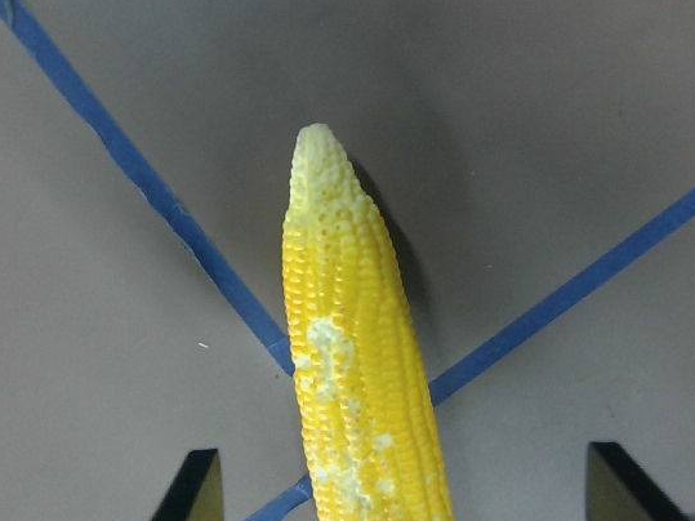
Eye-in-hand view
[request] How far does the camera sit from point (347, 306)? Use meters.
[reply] Approx. 0.208 m.
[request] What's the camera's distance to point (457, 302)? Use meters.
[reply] Approx. 0.250 m.
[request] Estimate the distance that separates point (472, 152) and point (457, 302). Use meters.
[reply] Approx. 0.062 m.
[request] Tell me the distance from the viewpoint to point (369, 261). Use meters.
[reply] Approx. 0.208 m.
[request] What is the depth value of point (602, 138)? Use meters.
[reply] Approx. 0.241 m.
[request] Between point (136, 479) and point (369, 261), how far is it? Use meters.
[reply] Approx. 0.144 m.
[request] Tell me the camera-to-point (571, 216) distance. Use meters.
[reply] Approx. 0.245 m.
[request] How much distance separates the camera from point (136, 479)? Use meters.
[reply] Approx. 0.259 m.
